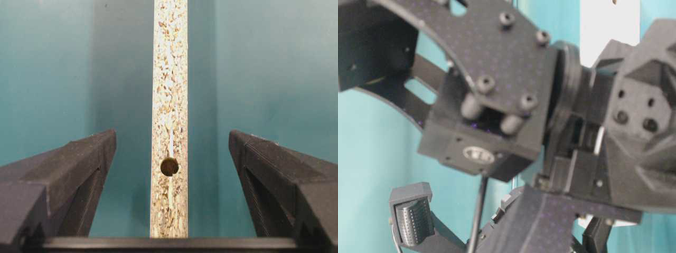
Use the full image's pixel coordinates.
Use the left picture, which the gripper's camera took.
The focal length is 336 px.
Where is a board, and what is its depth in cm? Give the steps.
Location: (170, 79)
Endpoints: (152, 118), (187, 118)
Span in pixels = 187 - 152 = 35 px
Physical span ≈ 1.6 cm
Depth = focal length * physical span / span in pixels = 336 * 1.6 / 35 = 15.4 cm
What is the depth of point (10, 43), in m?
0.206
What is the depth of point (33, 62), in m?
0.204
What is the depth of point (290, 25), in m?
0.207
